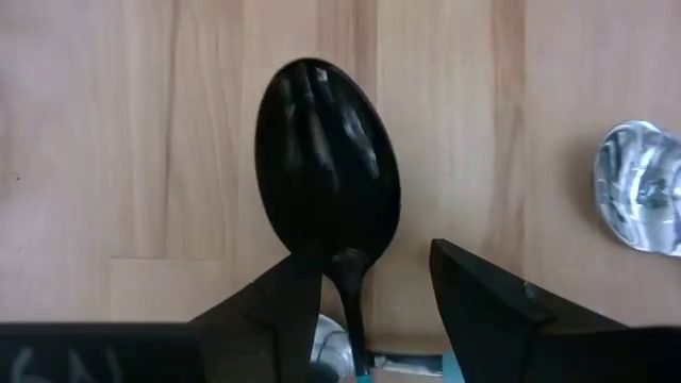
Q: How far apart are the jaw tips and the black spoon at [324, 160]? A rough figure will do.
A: 3 centimeters, roughly.
